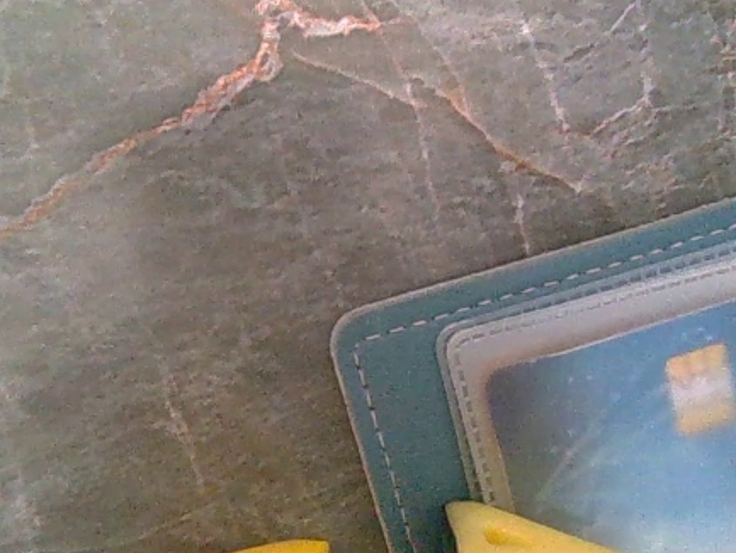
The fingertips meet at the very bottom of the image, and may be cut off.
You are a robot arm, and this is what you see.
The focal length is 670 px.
The wallet is at a depth of 9 cm.
Measured left/right from the fingertips, the wallet sits 4 cm to the right.
On the wrist cam picture, the wallet is away from where the fingers aim, vertically, by 2 cm up.
